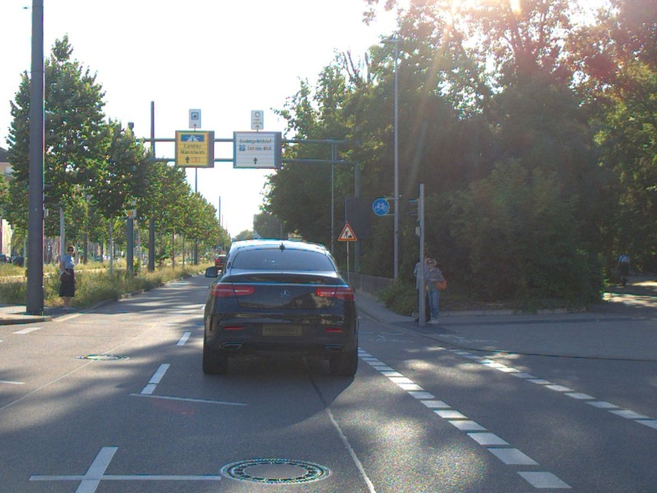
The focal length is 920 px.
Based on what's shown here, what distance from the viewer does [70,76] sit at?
2847cm

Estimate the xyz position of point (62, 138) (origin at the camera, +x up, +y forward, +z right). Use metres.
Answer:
(3.17, 27.95, -8.19)

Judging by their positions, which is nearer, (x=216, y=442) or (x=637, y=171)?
(x=216, y=442)

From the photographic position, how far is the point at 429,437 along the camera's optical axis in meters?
7.90

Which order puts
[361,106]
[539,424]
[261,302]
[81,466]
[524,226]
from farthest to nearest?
1. [361,106]
2. [524,226]
3. [261,302]
4. [539,424]
5. [81,466]

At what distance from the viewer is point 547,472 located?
259 inches

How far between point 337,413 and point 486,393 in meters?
2.53

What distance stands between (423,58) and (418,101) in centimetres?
182

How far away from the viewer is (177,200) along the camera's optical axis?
58.9m

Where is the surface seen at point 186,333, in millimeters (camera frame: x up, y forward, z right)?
(-1677, 18522, -2874)

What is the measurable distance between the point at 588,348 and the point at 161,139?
3112 centimetres

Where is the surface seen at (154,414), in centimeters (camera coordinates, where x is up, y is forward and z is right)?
(-153, 869, -166)

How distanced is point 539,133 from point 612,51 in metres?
20.2

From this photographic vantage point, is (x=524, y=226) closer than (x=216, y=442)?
No

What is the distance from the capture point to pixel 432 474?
6554 millimetres

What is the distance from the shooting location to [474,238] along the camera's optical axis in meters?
27.7

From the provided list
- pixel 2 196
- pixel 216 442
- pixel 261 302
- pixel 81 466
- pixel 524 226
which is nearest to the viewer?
pixel 81 466

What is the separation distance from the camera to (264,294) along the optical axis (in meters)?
10.8

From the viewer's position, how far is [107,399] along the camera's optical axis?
9532 millimetres

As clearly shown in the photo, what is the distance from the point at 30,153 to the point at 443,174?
15.0m

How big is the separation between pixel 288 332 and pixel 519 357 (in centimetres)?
584

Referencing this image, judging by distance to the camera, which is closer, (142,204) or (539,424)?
(539,424)

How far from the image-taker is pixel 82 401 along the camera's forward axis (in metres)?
9.24
